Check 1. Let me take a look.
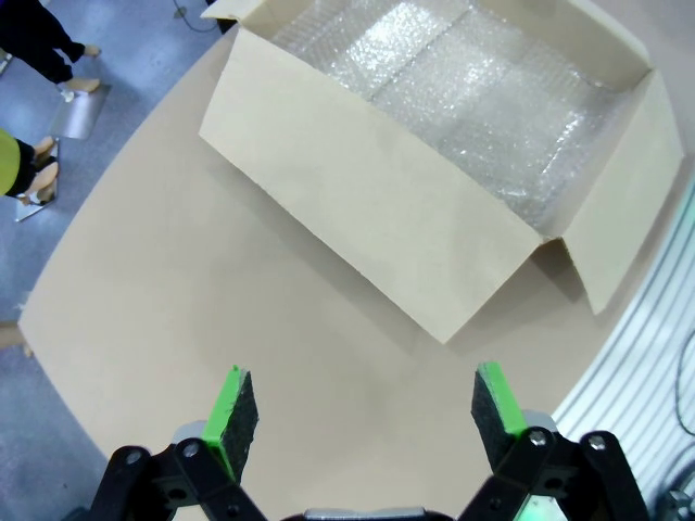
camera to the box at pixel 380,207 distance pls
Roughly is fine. Approx. 13 in
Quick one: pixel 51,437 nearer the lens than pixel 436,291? No
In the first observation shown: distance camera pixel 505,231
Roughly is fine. Approx. 11 in
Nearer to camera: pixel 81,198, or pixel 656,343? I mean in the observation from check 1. Pixel 656,343
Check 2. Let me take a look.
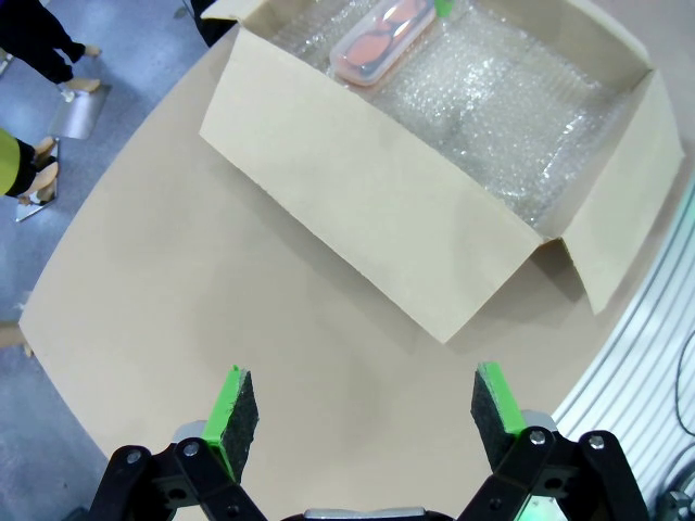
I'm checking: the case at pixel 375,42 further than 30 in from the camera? No
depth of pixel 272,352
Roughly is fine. Approx. 16 in
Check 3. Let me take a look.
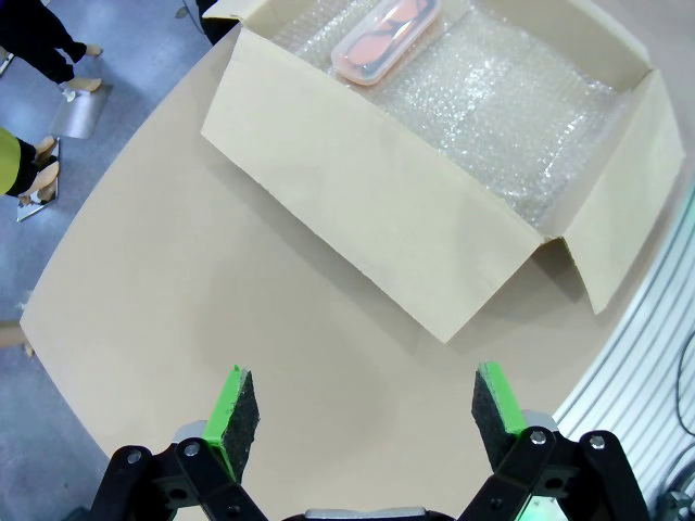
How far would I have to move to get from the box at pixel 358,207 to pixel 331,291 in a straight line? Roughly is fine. Approx. 4 in
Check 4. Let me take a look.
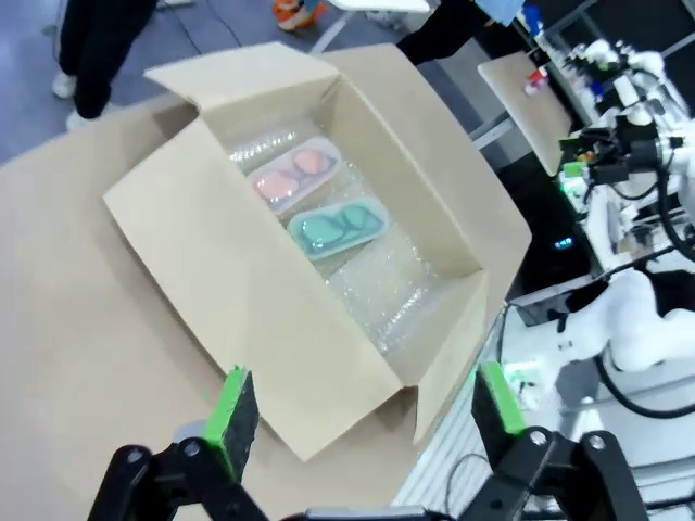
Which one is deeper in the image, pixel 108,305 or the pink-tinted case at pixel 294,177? The pink-tinted case at pixel 294,177
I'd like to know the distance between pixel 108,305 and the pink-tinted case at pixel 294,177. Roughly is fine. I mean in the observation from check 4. Approx. 11 in
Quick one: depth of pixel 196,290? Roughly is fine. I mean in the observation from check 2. Approx. 16 in
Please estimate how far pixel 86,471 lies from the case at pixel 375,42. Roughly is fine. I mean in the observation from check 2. Approx. 76 in
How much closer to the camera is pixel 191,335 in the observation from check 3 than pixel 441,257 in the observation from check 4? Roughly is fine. 7 in
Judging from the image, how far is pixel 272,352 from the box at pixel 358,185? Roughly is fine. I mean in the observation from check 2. Approx. 8 in
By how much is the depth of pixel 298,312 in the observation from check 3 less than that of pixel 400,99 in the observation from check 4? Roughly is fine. 15 in
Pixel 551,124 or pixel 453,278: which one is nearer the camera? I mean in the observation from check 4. Pixel 453,278
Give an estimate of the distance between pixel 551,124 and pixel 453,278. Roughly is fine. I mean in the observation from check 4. Approx. 70 in
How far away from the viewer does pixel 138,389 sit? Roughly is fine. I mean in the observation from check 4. Approx. 13 in
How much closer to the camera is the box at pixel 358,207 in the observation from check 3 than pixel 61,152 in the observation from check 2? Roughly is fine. 48 in
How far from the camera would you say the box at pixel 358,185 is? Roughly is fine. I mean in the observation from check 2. Approx. 13 in
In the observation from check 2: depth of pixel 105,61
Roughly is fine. Approx. 64 in
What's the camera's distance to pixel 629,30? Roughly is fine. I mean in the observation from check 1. Approx. 15 in
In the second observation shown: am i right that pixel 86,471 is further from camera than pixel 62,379 Yes
